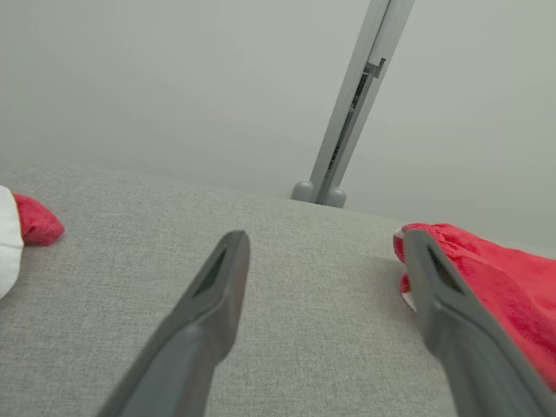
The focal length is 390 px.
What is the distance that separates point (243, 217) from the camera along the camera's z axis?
0.365 metres

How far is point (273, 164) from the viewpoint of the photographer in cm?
73.0

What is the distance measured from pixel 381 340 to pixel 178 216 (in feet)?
0.613

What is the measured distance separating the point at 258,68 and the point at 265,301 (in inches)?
18.39

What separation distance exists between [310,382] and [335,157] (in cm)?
56.5

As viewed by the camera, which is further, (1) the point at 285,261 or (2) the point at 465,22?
(2) the point at 465,22

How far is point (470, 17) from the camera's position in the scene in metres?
0.608

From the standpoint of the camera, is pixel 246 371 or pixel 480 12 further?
pixel 480 12

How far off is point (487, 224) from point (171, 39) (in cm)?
75.1

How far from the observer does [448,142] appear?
733 mm

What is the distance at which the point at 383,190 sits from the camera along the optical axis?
78.3 centimetres

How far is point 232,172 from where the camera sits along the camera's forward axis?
0.732m

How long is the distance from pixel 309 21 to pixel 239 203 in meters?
0.370

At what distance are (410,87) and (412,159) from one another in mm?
147

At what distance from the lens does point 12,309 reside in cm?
22.2

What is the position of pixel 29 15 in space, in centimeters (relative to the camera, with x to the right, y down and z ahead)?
(-34.6, -27.0, 57.0)

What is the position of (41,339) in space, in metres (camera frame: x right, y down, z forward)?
(-0.115, 0.064, 0.211)

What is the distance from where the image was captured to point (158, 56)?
61.4 centimetres

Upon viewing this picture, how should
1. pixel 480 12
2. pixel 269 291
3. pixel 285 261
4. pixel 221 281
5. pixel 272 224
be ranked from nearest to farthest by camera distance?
1. pixel 221 281
2. pixel 269 291
3. pixel 285 261
4. pixel 272 224
5. pixel 480 12

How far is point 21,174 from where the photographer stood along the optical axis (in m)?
0.343

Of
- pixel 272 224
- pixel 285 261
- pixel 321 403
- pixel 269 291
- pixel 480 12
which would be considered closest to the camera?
pixel 321 403

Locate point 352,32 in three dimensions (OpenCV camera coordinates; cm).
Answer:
(12.1, -28.8, 61.4)
